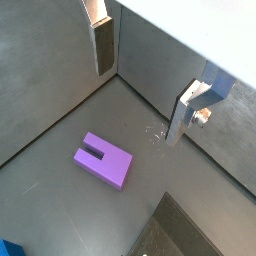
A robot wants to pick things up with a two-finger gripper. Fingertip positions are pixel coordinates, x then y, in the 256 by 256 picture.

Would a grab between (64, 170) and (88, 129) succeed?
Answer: No

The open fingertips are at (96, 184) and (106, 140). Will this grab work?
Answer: Yes

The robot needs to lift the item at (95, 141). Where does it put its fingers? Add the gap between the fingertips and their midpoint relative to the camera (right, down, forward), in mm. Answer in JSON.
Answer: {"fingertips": [[94, 183], [112, 143]], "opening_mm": 74, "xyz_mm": [-41, 49, 308]}

